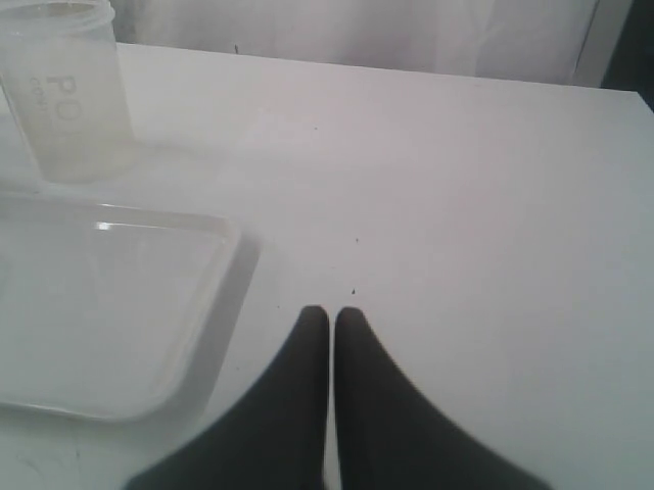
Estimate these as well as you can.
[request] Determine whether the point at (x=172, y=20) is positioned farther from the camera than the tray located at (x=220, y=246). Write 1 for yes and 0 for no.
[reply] 1
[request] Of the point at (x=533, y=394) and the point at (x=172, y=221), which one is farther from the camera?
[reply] point at (x=172, y=221)
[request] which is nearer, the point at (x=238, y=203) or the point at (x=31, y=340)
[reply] point at (x=31, y=340)
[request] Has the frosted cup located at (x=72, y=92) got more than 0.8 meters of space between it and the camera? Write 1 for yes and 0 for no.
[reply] 0
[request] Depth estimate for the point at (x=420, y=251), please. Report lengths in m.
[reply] 0.392
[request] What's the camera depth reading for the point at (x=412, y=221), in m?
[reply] 0.424
